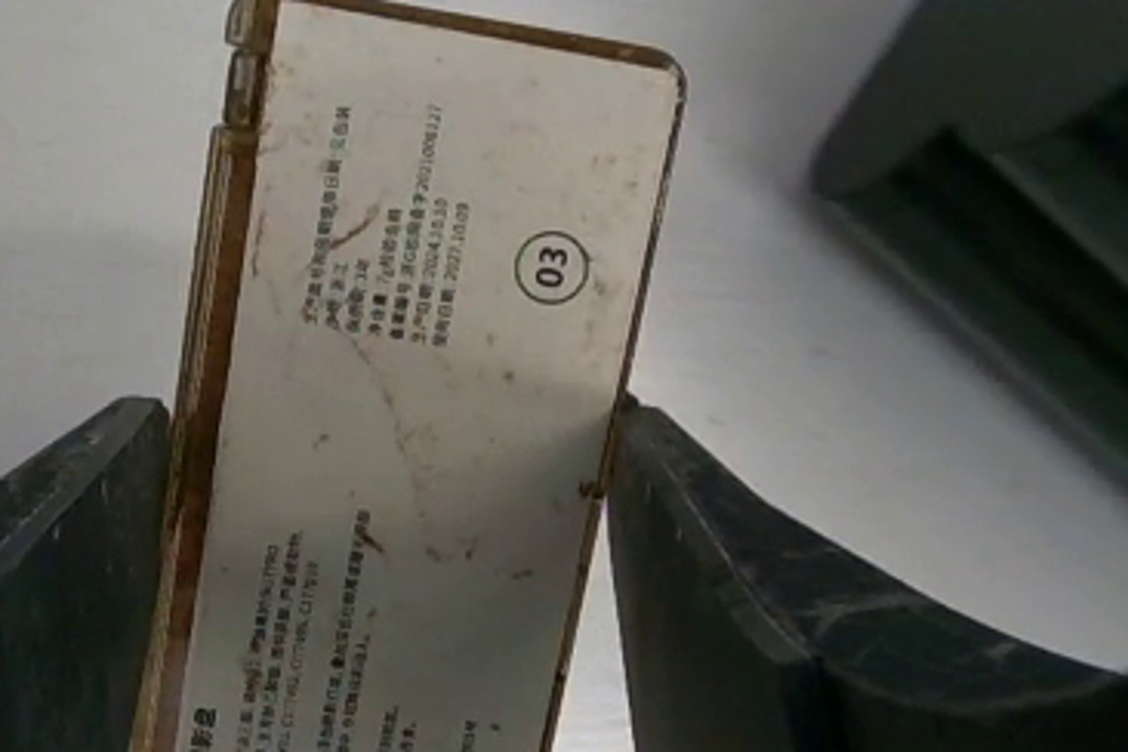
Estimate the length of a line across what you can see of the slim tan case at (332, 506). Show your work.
True size: about 5.0 cm
Endpoints: (170, 482), (593, 546)
Size in the image = sqrt((593 - 170)^2 + (546 - 482)^2) = 428 px
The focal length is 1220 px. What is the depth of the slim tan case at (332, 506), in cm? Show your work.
Depth = focal length * true size / size in the image = 1220 * 5.0 / 428 = 14.3 cm
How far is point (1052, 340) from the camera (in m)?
0.284
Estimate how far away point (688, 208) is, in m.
0.323
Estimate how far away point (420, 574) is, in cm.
14.2
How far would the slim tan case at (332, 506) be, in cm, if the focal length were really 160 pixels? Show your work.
Depth = focal length * true size / size in the image = 160 * 5.0 / 428 = 1.9 cm
